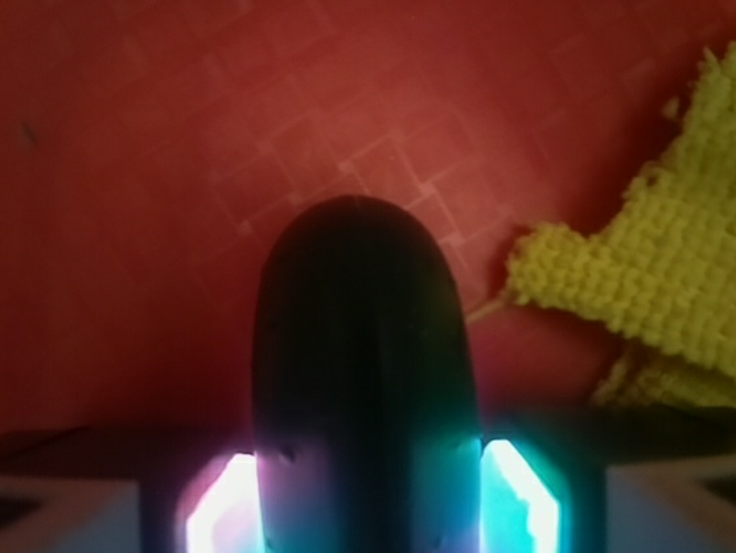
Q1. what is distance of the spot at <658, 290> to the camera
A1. 2.7in

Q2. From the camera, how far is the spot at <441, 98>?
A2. 2.7in

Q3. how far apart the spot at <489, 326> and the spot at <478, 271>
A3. 0.4in

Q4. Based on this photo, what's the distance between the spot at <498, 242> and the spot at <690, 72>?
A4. 1.8in

